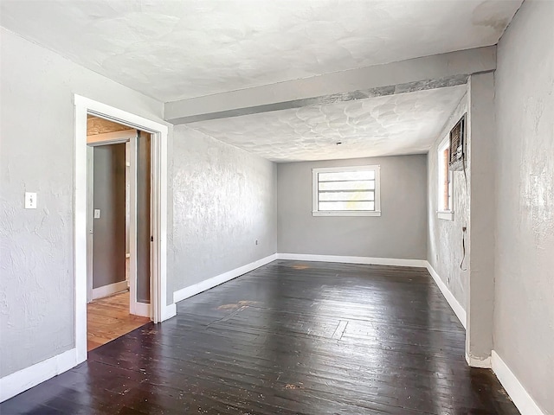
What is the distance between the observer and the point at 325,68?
259cm

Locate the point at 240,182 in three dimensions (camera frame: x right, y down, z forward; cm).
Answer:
(-67, -45, 577)

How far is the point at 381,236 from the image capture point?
666cm

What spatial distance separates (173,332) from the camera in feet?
10.2

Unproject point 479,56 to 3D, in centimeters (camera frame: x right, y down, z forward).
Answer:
(146, -109, 230)

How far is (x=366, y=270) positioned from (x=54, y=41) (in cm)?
555

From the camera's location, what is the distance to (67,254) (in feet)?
7.92

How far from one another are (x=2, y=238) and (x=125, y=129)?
219 centimetres

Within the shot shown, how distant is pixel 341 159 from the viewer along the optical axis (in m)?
6.92

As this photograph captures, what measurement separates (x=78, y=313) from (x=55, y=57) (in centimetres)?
193

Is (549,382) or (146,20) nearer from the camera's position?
(549,382)

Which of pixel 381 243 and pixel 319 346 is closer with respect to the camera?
pixel 319 346

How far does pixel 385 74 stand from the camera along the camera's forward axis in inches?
98.5

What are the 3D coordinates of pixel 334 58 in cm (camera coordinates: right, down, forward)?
(44, -114, 241)

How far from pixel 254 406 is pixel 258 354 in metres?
0.69

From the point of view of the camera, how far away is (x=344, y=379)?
7.27 ft

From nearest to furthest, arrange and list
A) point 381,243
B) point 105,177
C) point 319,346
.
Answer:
point 319,346 < point 105,177 < point 381,243

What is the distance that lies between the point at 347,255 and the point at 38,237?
5728mm

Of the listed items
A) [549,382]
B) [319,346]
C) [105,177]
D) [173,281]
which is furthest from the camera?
[105,177]

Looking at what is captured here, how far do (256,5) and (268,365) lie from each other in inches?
96.0

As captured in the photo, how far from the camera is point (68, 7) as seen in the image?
1.78m

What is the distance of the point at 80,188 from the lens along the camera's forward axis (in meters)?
2.50

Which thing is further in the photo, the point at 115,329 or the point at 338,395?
the point at 115,329
